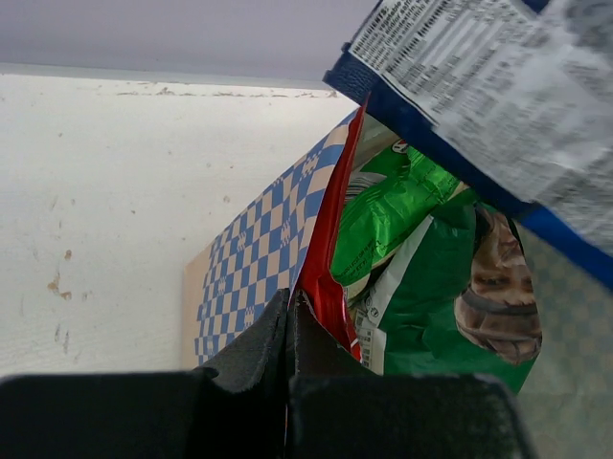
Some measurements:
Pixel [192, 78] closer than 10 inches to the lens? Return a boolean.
false

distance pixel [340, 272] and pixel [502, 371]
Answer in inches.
5.0 inches

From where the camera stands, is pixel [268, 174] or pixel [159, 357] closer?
pixel [159, 357]

